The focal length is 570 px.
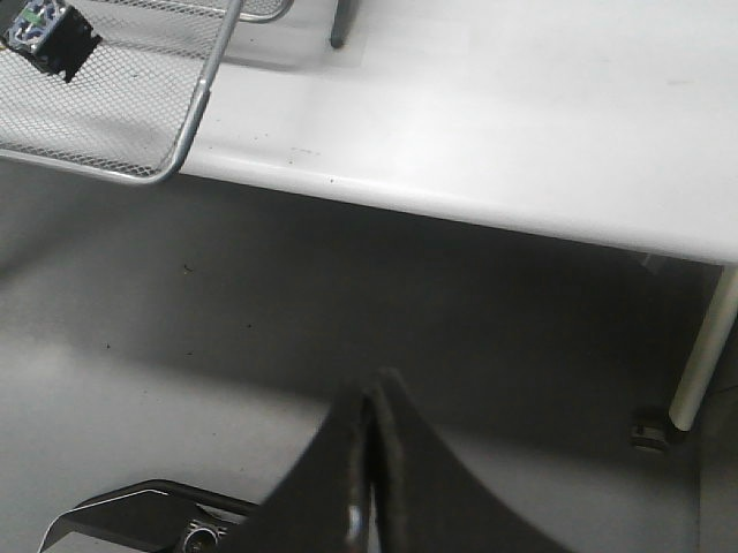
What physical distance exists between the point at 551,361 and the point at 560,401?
0.242ft

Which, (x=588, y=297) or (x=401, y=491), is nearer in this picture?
(x=401, y=491)

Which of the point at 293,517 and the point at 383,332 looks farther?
the point at 383,332

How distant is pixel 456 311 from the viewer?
3.641ft

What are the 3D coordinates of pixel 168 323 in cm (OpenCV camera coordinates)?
(-39.3, 12.0, 114.2)

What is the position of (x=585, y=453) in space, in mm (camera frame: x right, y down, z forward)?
(383, 332, 997)

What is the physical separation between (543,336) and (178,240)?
76.8 centimetres

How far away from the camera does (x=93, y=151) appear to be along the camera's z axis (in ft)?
1.32

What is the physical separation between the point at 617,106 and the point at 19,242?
124.3cm

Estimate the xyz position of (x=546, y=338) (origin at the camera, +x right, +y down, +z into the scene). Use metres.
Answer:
(0.342, 0.142, 1.078)

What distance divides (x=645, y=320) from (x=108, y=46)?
1.00 metres

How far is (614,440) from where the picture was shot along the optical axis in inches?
39.45

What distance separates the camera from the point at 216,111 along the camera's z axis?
0.41m

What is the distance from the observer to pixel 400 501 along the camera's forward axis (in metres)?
0.07

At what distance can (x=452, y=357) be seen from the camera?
107.6cm

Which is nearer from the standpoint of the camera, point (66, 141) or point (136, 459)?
point (66, 141)

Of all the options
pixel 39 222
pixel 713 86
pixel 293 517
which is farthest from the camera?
pixel 39 222

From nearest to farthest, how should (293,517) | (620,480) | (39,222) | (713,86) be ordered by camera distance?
1. (293,517)
2. (713,86)
3. (620,480)
4. (39,222)

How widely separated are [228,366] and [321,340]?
0.606 ft

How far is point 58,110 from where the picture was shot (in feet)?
1.37

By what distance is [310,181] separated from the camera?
1.270ft

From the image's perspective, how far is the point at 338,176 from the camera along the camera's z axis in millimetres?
385

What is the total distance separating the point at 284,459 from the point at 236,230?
472 millimetres
